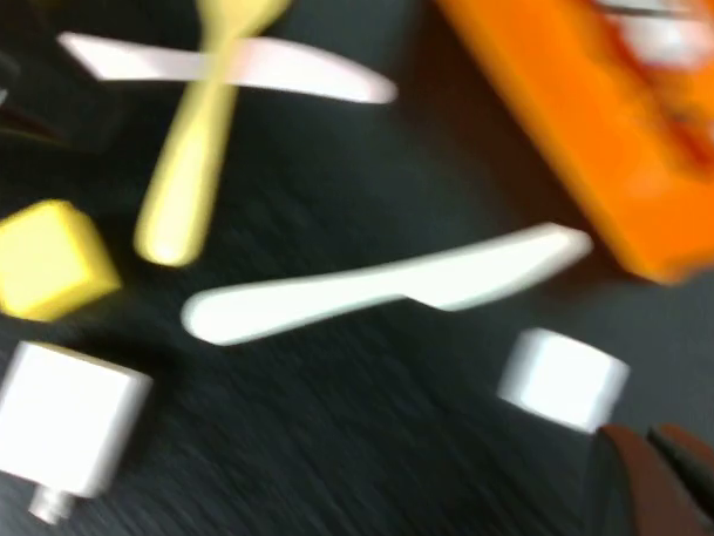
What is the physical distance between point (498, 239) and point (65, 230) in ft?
0.62

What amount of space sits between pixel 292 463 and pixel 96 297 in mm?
114

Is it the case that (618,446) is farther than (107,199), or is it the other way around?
(107,199)

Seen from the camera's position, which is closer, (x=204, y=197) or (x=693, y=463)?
(x=693, y=463)

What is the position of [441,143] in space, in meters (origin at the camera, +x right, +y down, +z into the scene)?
(0.040, -0.058, 0.337)

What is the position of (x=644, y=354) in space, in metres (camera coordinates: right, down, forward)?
(0.132, 0.040, 0.328)

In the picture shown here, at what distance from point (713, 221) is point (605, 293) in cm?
7.9

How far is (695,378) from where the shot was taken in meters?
0.33

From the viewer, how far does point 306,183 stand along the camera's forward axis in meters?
0.33

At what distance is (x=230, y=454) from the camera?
31.0 cm

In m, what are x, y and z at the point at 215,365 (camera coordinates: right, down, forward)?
(-0.063, 0.043, 0.316)

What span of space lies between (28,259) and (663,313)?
27.8cm

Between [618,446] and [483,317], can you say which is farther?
[483,317]

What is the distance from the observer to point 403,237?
32.9 centimetres

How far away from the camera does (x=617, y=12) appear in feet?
0.75

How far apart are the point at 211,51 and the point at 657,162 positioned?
203 mm

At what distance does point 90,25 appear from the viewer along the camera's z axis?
1.107 feet

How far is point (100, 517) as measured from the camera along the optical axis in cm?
30.3

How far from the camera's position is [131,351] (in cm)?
31.5

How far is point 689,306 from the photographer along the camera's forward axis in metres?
0.33

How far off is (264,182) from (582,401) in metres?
0.18
